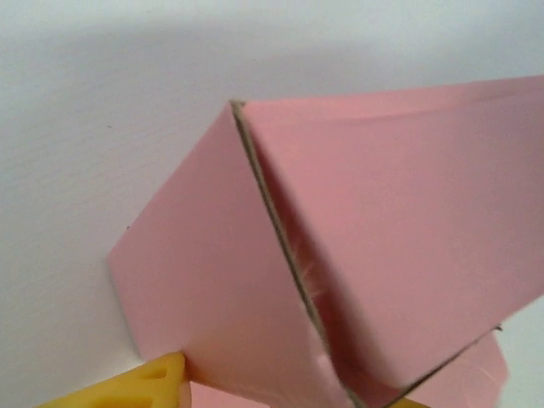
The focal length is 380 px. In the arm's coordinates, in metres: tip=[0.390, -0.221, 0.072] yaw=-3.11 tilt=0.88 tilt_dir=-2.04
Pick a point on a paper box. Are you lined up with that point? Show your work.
Paper box: at (334, 242)
Spot straight below the gripper: (240, 374)
Gap right in the image ≈ -0.010 m (measured parallel to the ground, though from here the point appears right of the landing spot)
Gap up in the image ≈ 0.021 m
Image right, in the arm's axes = (cos(yaw), sin(yaw)) = (cos(-3.11), sin(-3.11)) = (-1.000, -0.032)
Image up, in the arm's axes = (-sin(yaw), cos(yaw)) = (0.032, -1.000)
Move = gap right · image right + gap up · image up = -0.010 · (-1.000, -0.032) + 0.021 · (0.032, -1.000) = (0.011, -0.021) m
Target = tip + move = (0.390, -0.221) + (0.011, -0.021) = (0.401, -0.242) m
Distance to move = √(0.011² + (-0.021)²) = 0.024 m
Lined up (within 0.02 m)? 0.024 ≥ 0.02, so no
